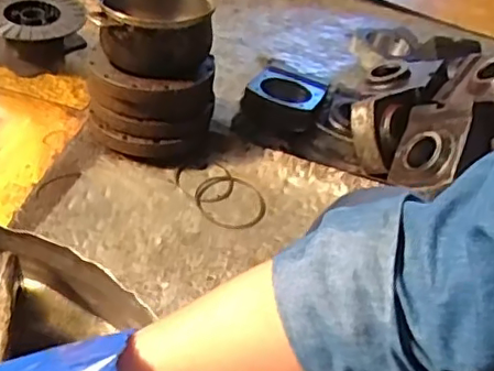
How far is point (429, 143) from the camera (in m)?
1.245
